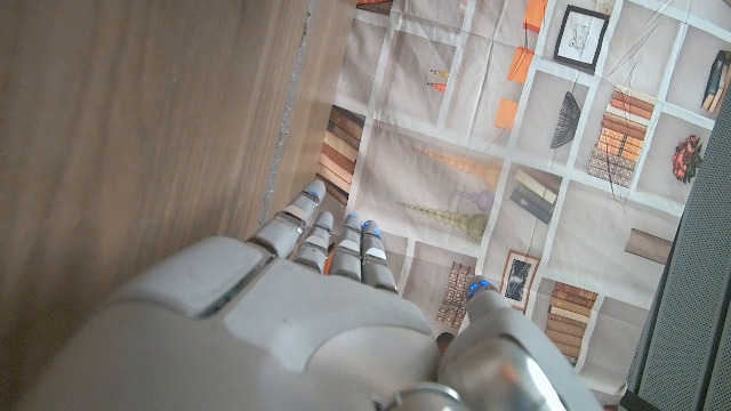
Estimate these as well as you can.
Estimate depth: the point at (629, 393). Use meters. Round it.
1.17m.
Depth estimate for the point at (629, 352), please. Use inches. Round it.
24in.
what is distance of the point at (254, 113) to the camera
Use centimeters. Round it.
21cm.
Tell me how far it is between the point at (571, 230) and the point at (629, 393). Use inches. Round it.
47in.
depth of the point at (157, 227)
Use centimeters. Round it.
13cm.
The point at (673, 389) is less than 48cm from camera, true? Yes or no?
No.
